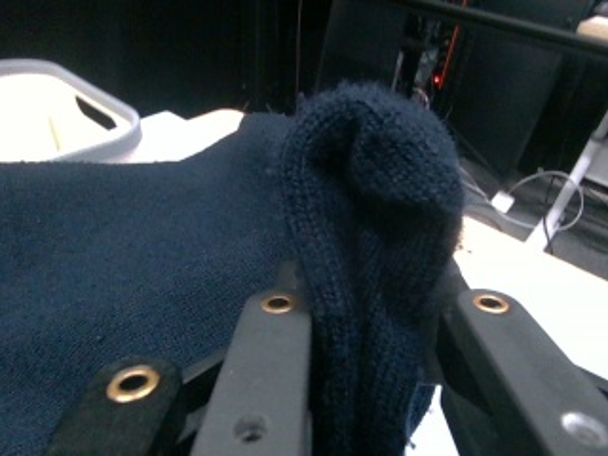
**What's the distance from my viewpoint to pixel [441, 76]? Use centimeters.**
175.4 cm

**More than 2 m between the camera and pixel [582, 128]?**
no

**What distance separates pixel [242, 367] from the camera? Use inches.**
2.3 in

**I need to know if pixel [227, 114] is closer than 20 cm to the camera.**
no

